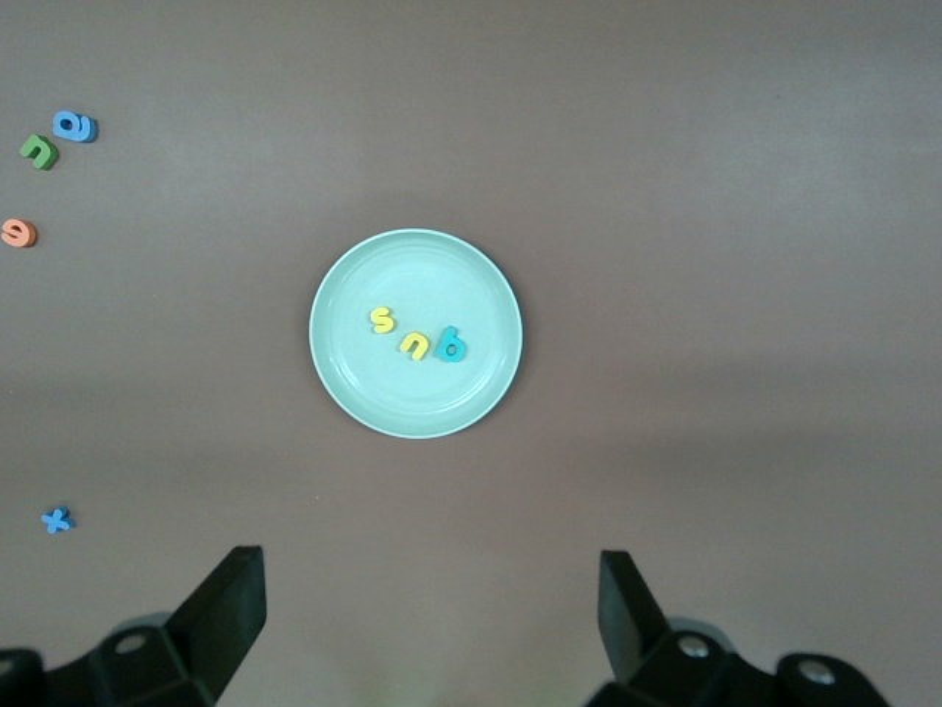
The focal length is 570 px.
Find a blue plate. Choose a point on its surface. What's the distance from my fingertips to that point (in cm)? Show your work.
Where the fingertips would meet: at (437, 563), depth ≈ 16.4 cm
Blue plate: at (436, 283), depth ≈ 54.3 cm
Ahead = object depth - fingertip depth = 54.3 - 16.4 = 37.9 cm
Right of the fingertips ≈ -2.6 cm
Down from the fingertips ≈ -12.8 cm
Distance = √(ahead² + right² + down²) = √(37.9² + (-2.6)² + (-12.8)²) = 40.1 cm
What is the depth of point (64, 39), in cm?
50.9
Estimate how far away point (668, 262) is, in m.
0.542
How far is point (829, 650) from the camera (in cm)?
62.3
